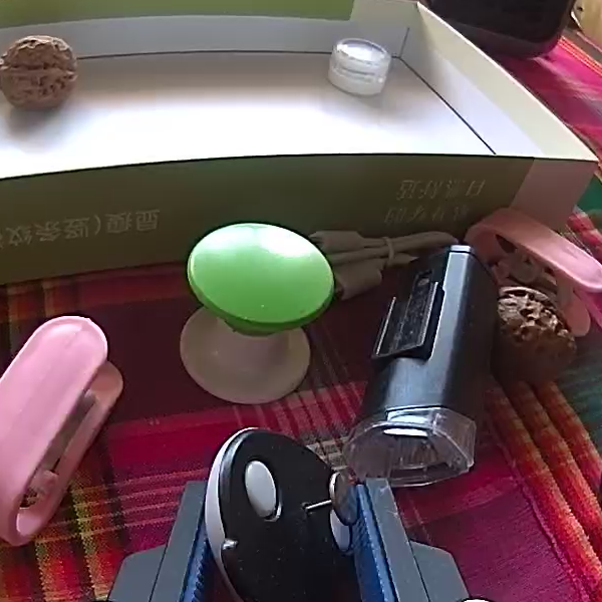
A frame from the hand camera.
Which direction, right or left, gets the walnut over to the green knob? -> Right
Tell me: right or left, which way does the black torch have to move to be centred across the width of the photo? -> Left
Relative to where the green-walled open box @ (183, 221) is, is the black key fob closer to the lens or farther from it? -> Closer
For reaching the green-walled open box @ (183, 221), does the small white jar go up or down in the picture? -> Down
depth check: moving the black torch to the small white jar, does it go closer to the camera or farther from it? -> Farther
